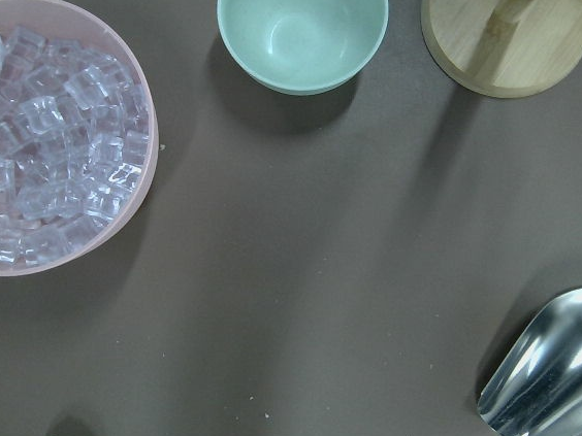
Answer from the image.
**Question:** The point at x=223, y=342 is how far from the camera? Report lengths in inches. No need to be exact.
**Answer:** It's roughly 16 inches from the lens.

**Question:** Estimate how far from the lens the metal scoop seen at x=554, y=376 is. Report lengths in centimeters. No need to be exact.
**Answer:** Depth: 38 centimeters.

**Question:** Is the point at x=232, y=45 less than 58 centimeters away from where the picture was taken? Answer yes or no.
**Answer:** Yes

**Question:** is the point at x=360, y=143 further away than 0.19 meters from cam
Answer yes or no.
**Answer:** Yes

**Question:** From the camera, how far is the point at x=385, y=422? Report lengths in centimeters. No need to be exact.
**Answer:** That's 39 centimeters.

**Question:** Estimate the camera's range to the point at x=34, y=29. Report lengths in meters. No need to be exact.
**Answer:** 0.37 meters from the camera.

